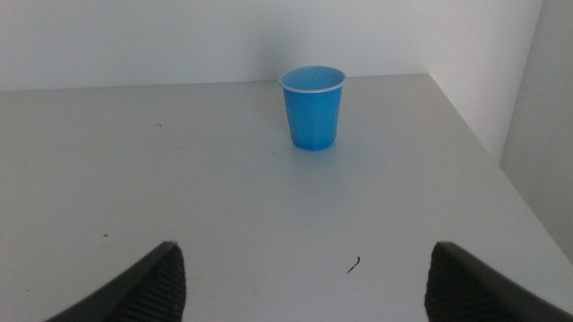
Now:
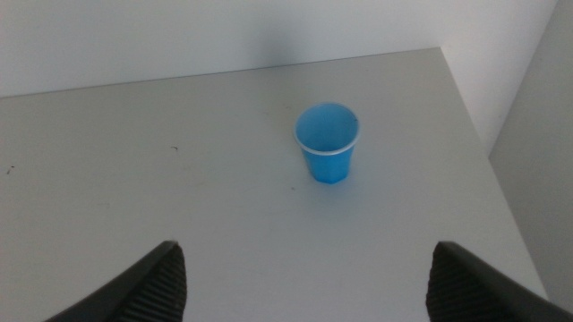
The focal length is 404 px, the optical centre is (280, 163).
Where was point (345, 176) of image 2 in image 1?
[329, 145]
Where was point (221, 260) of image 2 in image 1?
[183, 202]
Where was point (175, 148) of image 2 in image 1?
[160, 125]
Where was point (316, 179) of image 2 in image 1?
[299, 146]
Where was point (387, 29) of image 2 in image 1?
[378, 50]
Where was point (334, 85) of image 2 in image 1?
hidden
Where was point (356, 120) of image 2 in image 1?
[342, 74]
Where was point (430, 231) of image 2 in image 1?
[418, 187]
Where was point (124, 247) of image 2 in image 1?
[79, 189]
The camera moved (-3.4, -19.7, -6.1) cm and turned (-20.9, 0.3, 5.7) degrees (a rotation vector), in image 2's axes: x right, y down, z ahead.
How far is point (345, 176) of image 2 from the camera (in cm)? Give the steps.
In image 1: (329, 145)
Lens distortion: small
With the camera's turn undone = (329, 145) rotated by (20.9, -0.3, -5.7) degrees = (321, -17)
Shift in y = -17 - 176 = -193 px
Pixels from centre = -17 - 163 = -180 px
Depth = (focal length × move down - pixels from centre × move ahead) / shift = (404 × (-19.7) - (-180) × (-6.1)) / (-193) = (-7958.8 - 1098) / (-193) = -9056.8 / (-193) = 46.9 cm
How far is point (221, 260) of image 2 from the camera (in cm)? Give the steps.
In image 1: (183, 202)
Lens distortion: small
With the camera's turn undone = (183, 202) rotated by (20.9, -0.3, -5.7) degrees = (175, 62)
Shift in y = 62 - 260 = -198 px
Pixels from centre = 62 - 163 = -101 px
Depth = (focal length × move down - pixels from centre × move ahead) / shift = (404 × (-19.7) - (-101) × (-6.1)) / (-198) = (-7958.8 - 616.1) / (-198) = -8574.9 / (-198) = 43.3 cm
